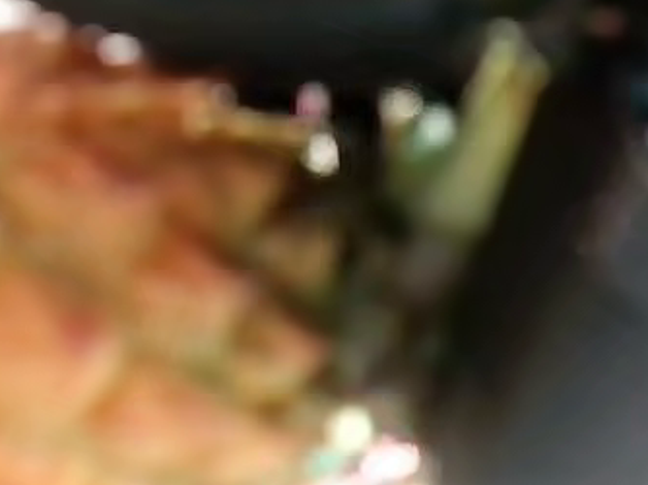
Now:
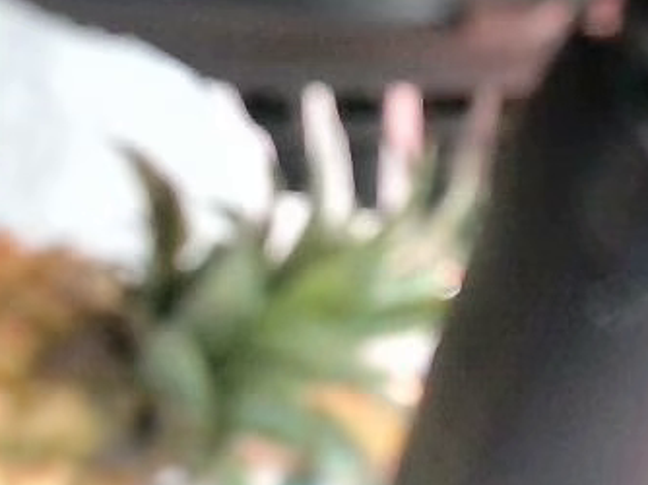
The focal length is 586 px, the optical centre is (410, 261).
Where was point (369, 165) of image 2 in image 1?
moved
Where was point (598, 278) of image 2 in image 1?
on the gripper
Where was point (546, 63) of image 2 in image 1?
on the gripper
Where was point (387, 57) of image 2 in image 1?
moved
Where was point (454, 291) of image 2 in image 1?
moved
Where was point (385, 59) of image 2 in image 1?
moved
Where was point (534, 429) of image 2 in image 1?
on the gripper
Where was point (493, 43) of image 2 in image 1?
moved
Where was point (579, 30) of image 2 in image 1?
on the gripper
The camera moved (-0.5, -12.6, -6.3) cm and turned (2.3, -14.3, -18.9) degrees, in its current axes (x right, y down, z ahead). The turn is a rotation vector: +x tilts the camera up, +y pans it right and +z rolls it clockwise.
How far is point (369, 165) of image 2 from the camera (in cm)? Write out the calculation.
In image 1: it moved, so can't triangulate
Estimated depth ≈ 13.8 cm
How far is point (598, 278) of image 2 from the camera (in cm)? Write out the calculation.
In image 1: it moves with the camera, so can't triangulate
Estimated depth ≈ 5.8 cm
